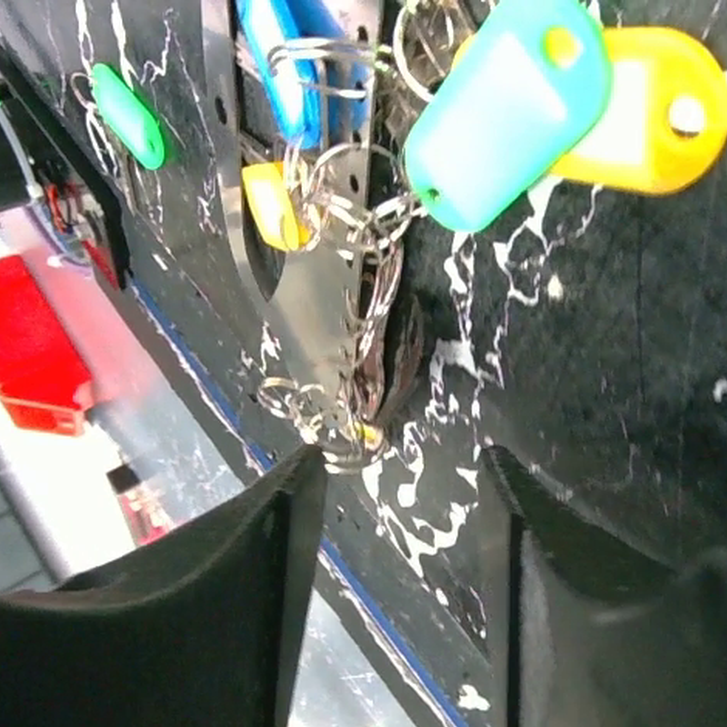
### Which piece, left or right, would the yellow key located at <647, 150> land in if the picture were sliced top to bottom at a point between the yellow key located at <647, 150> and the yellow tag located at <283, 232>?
right

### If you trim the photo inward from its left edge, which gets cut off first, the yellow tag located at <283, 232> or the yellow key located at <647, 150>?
the yellow tag

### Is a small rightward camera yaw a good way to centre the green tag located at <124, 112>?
no

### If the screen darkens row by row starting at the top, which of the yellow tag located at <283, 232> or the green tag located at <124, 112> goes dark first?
the green tag

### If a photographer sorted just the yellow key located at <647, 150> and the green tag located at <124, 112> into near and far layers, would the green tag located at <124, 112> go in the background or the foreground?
the background

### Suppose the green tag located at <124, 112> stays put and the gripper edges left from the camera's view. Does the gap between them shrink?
yes

